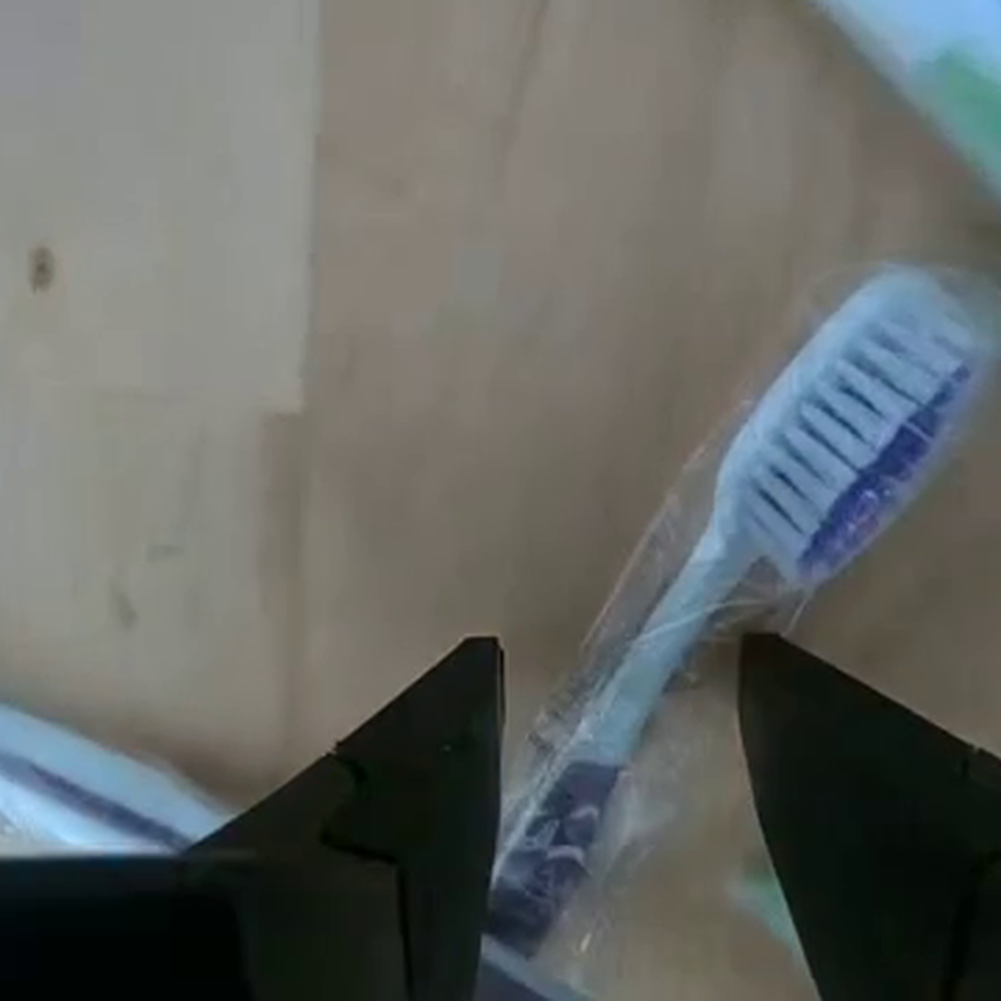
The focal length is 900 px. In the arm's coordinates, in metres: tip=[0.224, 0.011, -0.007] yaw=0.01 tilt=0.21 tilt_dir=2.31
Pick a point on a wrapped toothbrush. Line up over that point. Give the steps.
Wrapped toothbrush: at (749, 599)
Spot straight below the gripper: (616, 660)
Gap right in the image ≈ 0.016 m
Gap up in the image ≈ 0.009 m
Image right, in the arm's axes = (cos(yaw), sin(yaw)) = (cos(0.01), sin(0.01)) = (1.000, 0.010)
Image up, in the arm's axes = (-sin(yaw), cos(yaw)) = (-0.010, 1.000)
Move = gap right × image right + gap up × image up = 0.016 × (1.000, 0.010) + 0.009 × (-0.010, 1.000) = (0.016, 0.009) m
Target = tip + move = (0.224, 0.011) + (0.016, 0.009) = (0.240, 0.020) m
Distance to move = √(0.016² + 0.009²) = 0.018 m
Lined up before moving (within 0.02 m)? 0.018 < 0.02, so yes
